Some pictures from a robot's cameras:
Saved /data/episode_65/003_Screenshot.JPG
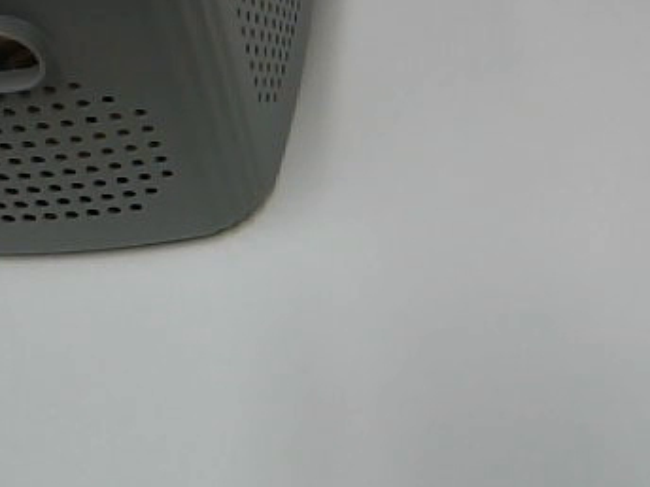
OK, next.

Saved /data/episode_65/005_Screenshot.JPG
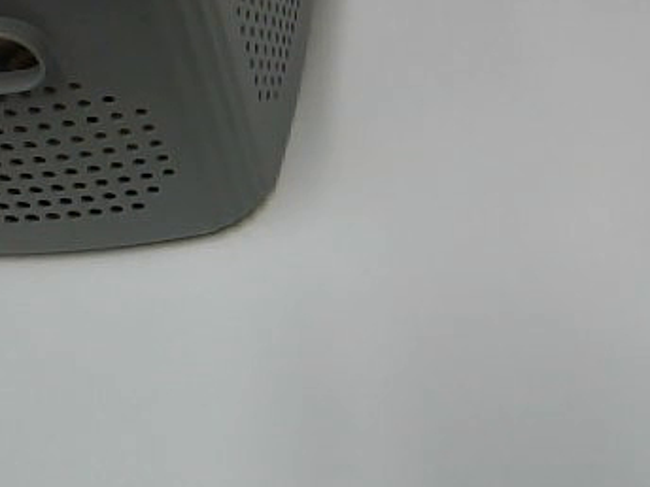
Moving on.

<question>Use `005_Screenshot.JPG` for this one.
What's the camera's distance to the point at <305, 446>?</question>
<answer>0.393 meters</answer>
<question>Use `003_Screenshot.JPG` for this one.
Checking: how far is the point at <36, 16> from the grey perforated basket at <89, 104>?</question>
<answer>0.050 meters</answer>
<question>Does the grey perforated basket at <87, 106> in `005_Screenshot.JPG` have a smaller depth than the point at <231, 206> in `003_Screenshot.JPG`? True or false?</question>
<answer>True</answer>
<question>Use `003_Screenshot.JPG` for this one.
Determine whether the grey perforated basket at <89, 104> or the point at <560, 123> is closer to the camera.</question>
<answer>The grey perforated basket at <89, 104></answer>
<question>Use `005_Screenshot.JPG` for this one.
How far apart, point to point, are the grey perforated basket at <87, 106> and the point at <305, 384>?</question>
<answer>0.150 meters</answer>
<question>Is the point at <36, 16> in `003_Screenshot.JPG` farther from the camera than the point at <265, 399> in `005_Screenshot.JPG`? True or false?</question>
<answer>False</answer>
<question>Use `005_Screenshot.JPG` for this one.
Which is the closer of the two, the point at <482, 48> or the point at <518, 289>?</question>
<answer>The point at <518, 289></answer>
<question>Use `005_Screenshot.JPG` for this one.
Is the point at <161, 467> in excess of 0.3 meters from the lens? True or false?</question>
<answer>True</answer>
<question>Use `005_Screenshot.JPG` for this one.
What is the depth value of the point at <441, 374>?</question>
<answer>0.402 meters</answer>
